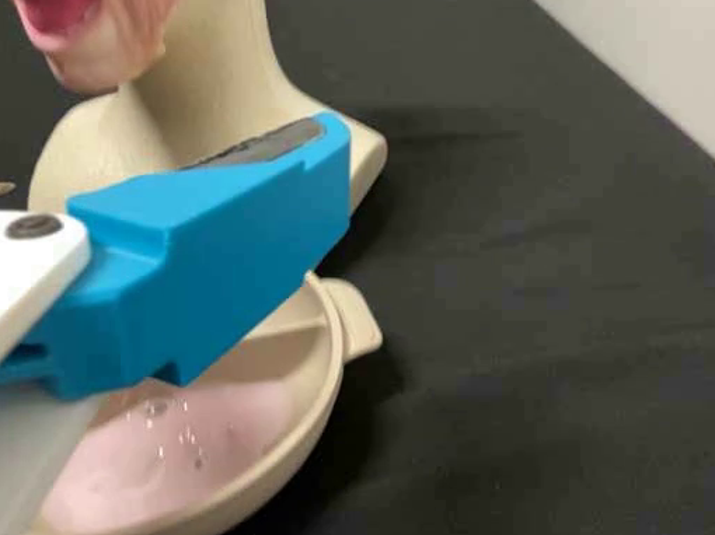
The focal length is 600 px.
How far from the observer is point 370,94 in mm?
592

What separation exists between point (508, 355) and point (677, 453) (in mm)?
92

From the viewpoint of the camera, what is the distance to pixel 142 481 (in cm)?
27.6

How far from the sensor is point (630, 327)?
342 millimetres

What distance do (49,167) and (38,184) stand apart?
1.2 centimetres

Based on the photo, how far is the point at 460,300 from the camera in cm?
36.4

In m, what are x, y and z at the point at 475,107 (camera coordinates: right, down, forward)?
(0.114, -0.155, 0.564)

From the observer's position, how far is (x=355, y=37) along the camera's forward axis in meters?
0.713

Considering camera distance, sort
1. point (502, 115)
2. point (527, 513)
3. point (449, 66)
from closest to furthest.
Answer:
point (527, 513)
point (502, 115)
point (449, 66)

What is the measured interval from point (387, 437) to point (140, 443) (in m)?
0.112

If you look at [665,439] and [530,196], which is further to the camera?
[530,196]

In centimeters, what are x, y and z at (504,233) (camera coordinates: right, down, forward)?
(10.2, -2.4, 41.3)

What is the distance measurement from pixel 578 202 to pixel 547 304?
118 mm

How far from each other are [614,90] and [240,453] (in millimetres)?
503

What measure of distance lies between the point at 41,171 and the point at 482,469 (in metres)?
0.320

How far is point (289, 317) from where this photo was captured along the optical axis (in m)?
0.302

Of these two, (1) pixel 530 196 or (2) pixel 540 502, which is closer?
(2) pixel 540 502

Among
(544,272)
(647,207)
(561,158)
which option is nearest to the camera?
(544,272)

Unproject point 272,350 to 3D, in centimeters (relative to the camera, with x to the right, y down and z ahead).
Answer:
(-4.0, 4.0, 29.6)

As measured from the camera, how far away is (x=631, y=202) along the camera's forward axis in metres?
0.435

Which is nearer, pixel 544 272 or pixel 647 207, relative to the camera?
pixel 544 272

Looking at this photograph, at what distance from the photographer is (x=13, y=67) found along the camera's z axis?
0.640m

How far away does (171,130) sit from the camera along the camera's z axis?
355 mm
